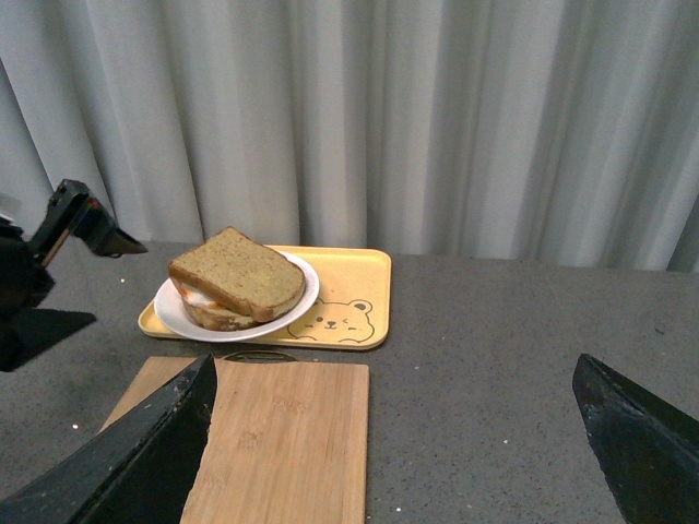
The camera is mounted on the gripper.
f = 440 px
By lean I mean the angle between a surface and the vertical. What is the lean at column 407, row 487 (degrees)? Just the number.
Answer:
90
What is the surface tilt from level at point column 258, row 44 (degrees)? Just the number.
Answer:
88
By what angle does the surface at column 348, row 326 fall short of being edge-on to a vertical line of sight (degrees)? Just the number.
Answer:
89
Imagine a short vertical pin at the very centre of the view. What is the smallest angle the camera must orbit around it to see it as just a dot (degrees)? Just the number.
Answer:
61
